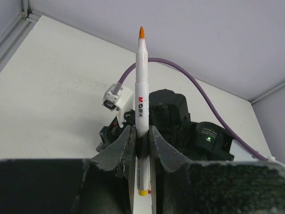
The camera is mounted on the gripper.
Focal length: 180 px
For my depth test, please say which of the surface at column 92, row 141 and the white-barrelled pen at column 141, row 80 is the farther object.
surface at column 92, row 141
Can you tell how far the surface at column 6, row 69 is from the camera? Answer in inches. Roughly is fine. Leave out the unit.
18
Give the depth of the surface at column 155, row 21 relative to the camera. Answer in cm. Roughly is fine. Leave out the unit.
66
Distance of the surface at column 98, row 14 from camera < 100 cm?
yep
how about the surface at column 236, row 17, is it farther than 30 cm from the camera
yep
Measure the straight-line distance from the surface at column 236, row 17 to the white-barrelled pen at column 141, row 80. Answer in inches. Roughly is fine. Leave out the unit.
28
